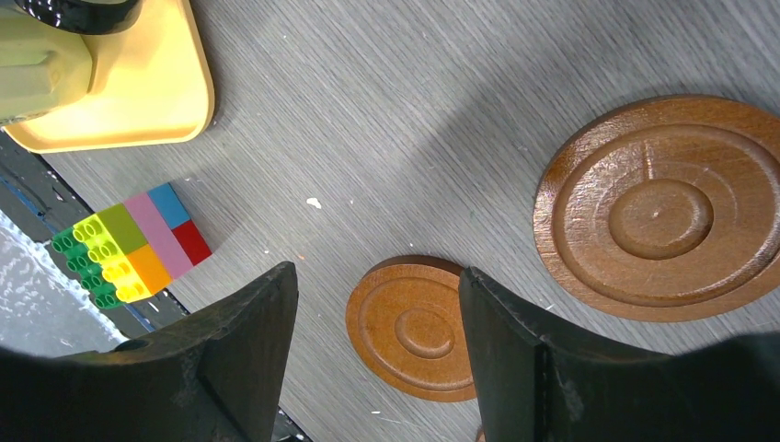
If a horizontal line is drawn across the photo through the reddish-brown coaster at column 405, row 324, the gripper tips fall above it.
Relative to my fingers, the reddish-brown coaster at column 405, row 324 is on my right.
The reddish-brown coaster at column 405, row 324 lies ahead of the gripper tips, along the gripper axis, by 0.037 meters.
